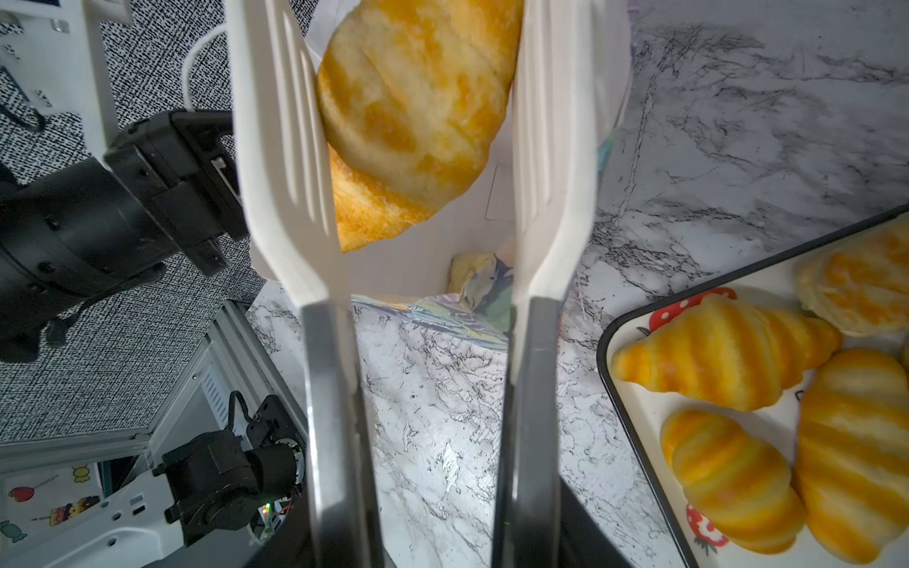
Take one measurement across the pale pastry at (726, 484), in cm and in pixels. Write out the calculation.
Real size: about 6.6 cm
Opposite edges: (701, 512), (766, 441)
Apparent size = sqrt((766 - 701)^2 + (512 - 441)^2) = 96 px
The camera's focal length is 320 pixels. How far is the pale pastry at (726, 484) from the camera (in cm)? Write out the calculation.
Distance = focal length * real size / apparent size = 320 * 6.6 / 96 = 22.0 cm
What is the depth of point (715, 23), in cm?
34.3
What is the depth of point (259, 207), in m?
0.063
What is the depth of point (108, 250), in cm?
16.2
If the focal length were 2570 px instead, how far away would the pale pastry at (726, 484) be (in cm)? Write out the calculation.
Distance = focal length * real size / apparent size = 2570 * 6.6 / 96 = 176.7 cm
